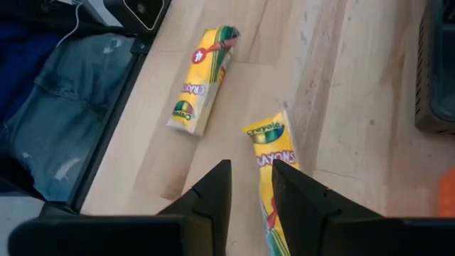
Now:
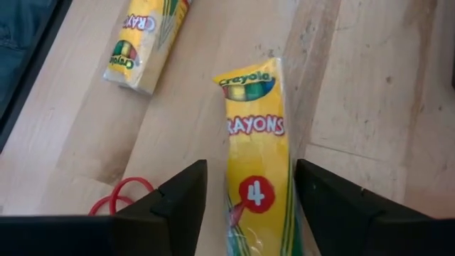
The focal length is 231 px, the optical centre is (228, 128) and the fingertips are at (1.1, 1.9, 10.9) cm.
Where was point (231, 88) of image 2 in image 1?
[256, 136]
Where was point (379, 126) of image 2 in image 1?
[366, 156]
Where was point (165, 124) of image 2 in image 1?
[211, 157]
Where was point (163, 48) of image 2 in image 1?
[209, 104]
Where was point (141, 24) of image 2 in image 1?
[195, 90]
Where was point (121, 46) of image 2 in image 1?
[182, 104]
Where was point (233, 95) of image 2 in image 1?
[258, 140]
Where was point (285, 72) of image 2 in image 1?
[293, 119]
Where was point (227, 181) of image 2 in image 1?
[261, 197]
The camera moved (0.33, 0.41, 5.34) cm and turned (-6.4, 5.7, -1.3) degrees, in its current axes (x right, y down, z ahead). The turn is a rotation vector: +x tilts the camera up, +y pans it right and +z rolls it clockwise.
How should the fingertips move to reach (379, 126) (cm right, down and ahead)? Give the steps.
Match in image 1: (366, 156)
Lens distortion: small
Corrected for the turn = (366, 156) rotated by (6.4, -5.7, 1.3) degrees = (335, 132)
Shift in x = 335 - 379 = -44 px
Pixels from centre = 335 - 228 = 107 px
Depth = (focal length · move right - pixels from centre · move ahead) / shift = (231 · 0.33 - 107 · 5.34) / (-44) = (76.23 - 571.38) / (-44) = -495.15 / (-44) = 11.3 cm
Right of the camera = (x - centre x) · depth / focal length = (379 - 228) · 11.3 / 231 = 7.4 cm
Down from the camera = (y - centre y) · depth / focal length = (126 - 128) · 11.3 / 231 = -0.1 cm
Offset = (right, down, depth) - fingertips = (7.4, -0.1, 11.3) - (1.1, 1.9, 10.9) = (6.3, -2.0, 0.4) cm
Would the fingertips close on that exact spot? no
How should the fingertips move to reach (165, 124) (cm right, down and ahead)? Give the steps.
Match in image 1: (211, 157)
Lens distortion: small
Corrected for the turn = (211, 157) rotated by (6.4, -5.7, 1.3) degrees = (187, 131)
Shift in x = 187 - 165 = 22 px
Pixels from centre = 187 - 228 = -41 px
Depth = (focal length · move right - pixels from centre · move ahead) / shift = (231 · 0.33 - (-41) · 5.34) / 22 = (76.23 - (-218.94)) / 22 = 295.17 / 22 = 13.4 cm
Right of the camera = (x - centre x) · depth / focal length = (165 - 228) · 13.4 / 231 = -3.7 cm
Down from the camera = (y - centre y) · depth / focal length = (124 - 128) · 13.4 / 231 = -0.2 cm
Offset = (right, down, depth) - fingertips = (-3.7, -0.2, 13.4) - (1.1, 1.9, 10.9) = (-4.8, -2.1, 2.5) cm
Would the fingertips close on that exact spot? no
